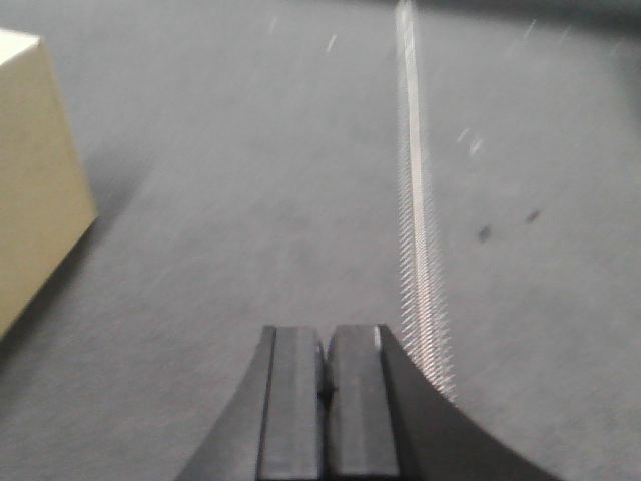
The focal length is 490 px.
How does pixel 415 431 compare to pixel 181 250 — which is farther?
pixel 181 250

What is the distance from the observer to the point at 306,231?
424 mm

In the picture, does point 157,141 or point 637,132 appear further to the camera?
point 637,132

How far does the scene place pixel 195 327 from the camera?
1.121 ft

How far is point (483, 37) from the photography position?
813mm

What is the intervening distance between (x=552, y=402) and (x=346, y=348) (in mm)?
289

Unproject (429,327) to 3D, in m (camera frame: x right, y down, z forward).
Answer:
(0.080, 0.076, 0.364)

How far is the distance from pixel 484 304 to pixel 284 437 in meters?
0.340

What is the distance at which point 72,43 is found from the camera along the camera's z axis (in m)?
0.646

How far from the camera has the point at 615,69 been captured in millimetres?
752

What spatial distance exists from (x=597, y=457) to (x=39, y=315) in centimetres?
37.0

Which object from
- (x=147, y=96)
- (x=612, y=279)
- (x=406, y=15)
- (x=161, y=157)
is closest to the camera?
(x=612, y=279)

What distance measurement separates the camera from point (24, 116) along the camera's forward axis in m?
0.313

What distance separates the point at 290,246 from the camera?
410 millimetres

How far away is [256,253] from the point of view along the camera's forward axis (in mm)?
400

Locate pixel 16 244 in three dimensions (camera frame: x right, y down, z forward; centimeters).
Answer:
(-19.7, 1.3, 32.4)

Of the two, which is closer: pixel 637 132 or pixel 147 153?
pixel 147 153

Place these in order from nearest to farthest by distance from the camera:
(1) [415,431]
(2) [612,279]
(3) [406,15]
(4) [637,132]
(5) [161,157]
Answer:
(1) [415,431]
(2) [612,279]
(5) [161,157]
(4) [637,132]
(3) [406,15]

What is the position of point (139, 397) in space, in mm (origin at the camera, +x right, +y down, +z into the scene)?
(-109, 105, 301)

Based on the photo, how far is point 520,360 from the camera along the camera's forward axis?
1.153 feet

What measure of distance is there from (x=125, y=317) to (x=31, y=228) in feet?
0.282

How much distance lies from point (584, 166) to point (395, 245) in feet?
0.879

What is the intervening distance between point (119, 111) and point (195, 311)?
0.958ft
